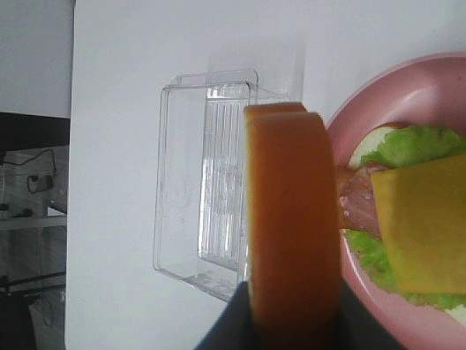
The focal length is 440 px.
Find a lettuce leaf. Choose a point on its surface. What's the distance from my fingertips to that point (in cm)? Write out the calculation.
Where the fingertips would meet: at (283, 310), depth ≈ 12.0 cm
Lettuce leaf: at (412, 145), depth ≈ 27.9 cm
Forward = object depth - fingertip depth = 27.9 - 12.0 = 15.9 cm
Right of the fingertips ≈ 8.2 cm
Down from the fingertips ≈ -6.3 cm
Total distance = sqrt(forward^2 + right^2 + down^2) = sqrt(15.9^2 + 8.2^2 + (-6.3)^2) = 19.0 cm
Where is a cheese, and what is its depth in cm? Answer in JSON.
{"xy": [457, 236], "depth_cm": 25.2}
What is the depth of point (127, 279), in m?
0.61
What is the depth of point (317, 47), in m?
0.37
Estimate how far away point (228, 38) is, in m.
0.45
